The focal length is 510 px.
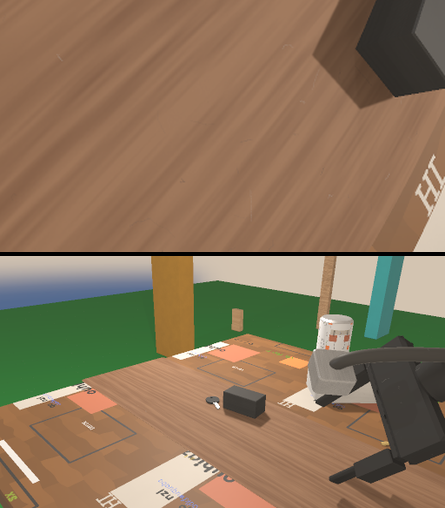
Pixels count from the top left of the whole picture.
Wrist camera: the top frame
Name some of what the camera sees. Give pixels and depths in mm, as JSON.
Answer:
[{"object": "block", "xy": [417, 22], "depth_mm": 194}]

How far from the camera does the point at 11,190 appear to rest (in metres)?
0.132

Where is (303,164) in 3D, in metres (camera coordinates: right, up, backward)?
(0.031, -0.015, -0.193)

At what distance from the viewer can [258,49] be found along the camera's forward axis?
0.187m

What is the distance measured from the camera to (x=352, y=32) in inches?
8.63

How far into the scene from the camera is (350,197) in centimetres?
20.7

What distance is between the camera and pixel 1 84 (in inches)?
5.25

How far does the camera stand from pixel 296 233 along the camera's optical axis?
7.43 inches

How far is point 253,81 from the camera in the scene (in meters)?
0.184

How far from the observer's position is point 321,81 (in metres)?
0.204
